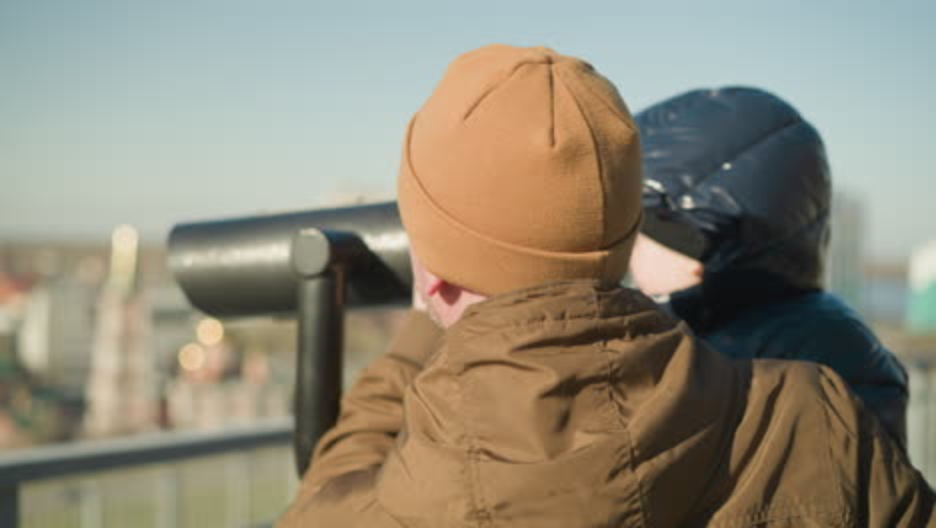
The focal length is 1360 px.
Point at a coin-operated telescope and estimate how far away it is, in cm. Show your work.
Pixel: (299, 287)
Edges: (179, 225), (401, 303)
Size in the image = √((401 - 179)² + (303 - 225)²) = 235 px
Real size ≈ 26.9 cm
Distance from the camera = focal length × real size / size in the image = 1360 × 26.9 / 235 = 155.7 cm
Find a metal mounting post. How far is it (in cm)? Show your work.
Pixel: (319, 333)
Edges: (305, 473), (327, 233)
Size in the image = √((327 - 305)² + (473 - 233)²) = 241 px
Real size ≈ 26.5 cm
Distance from the camera = focal length × real size / size in the image = 1360 × 26.5 / 241 = 149.5 cm
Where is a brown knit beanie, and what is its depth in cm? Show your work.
Pixel: (521, 173)
Edges: (499, 293), (543, 49)
Size in the image = √((543 - 499)² + (293 - 49)²) = 248 px
Real size ≈ 21.4 cm
Distance from the camera = focal length × real size / size in the image = 1360 × 21.4 / 248 = 117.4 cm
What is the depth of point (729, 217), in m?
1.502
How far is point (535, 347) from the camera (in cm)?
114.3
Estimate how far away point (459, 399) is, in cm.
114.8
